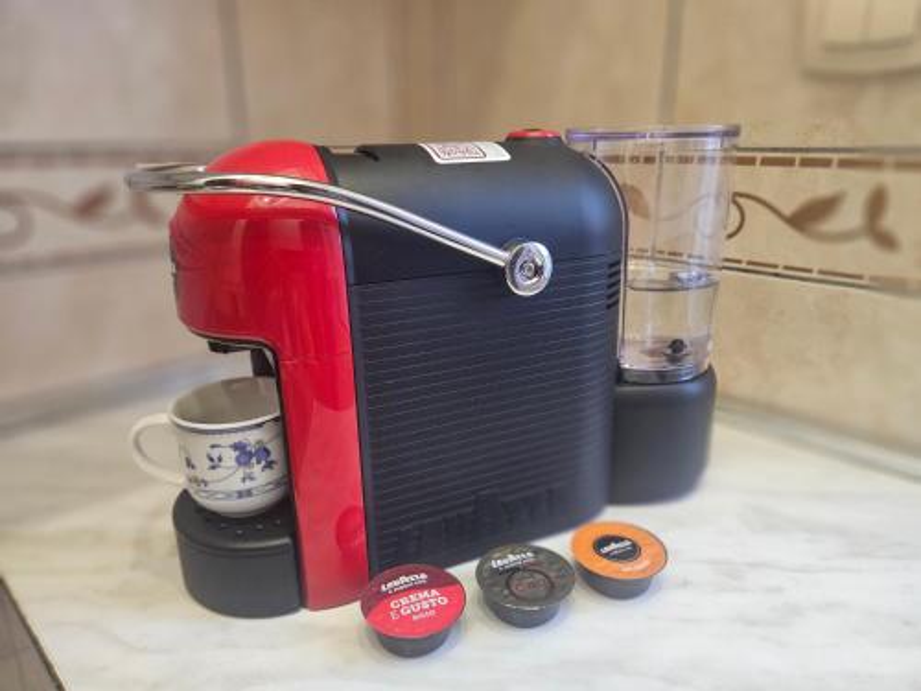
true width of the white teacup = 6.2 centimetres
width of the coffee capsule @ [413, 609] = 4.7 centimetres
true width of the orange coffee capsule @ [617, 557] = 4.5 centimetres
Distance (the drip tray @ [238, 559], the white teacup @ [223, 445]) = 5.4 centimetres
